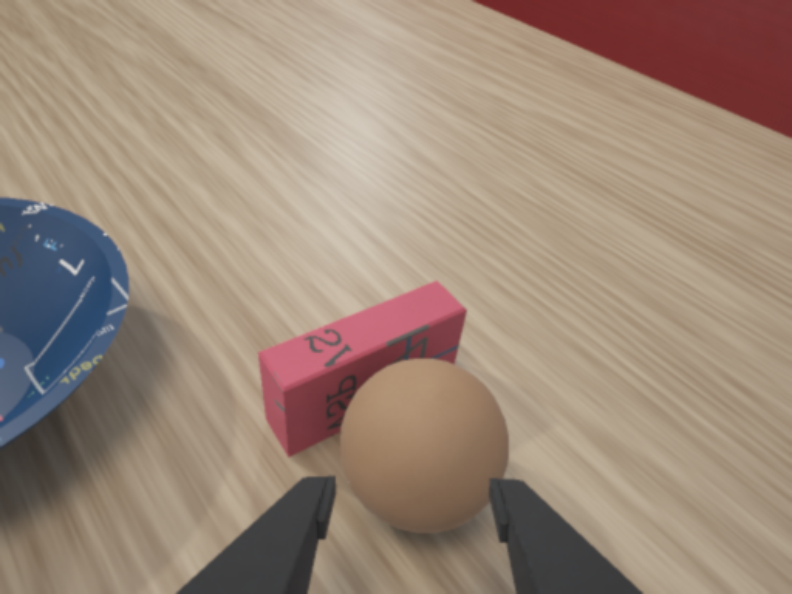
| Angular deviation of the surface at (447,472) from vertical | 40 deg |
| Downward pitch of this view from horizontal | 43 deg |
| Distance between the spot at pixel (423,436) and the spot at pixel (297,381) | 3.7 centimeters |
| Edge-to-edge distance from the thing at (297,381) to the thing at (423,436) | 0.4 centimeters |
